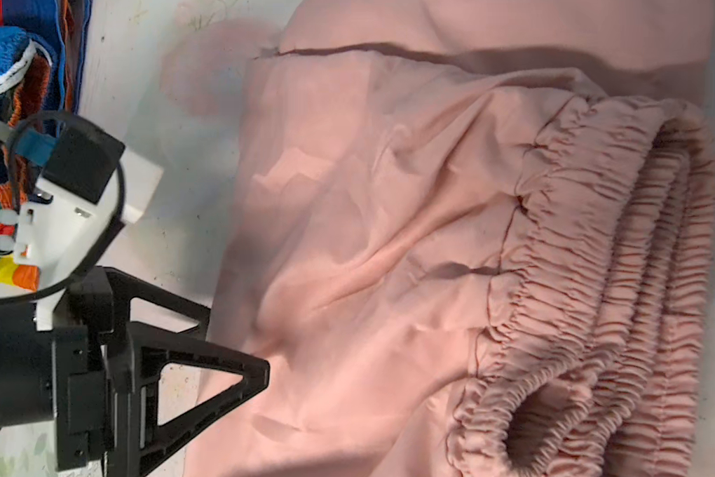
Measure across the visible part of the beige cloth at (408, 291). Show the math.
Real size ~ 24.3 cm
Edge pixels: (222, 267), (702, 329)
Size in the image = sqrt((702 - 222)**2 + (329 - 267)**2) = 484 px
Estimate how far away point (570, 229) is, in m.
0.17
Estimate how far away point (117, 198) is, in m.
0.22
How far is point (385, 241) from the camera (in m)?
0.23
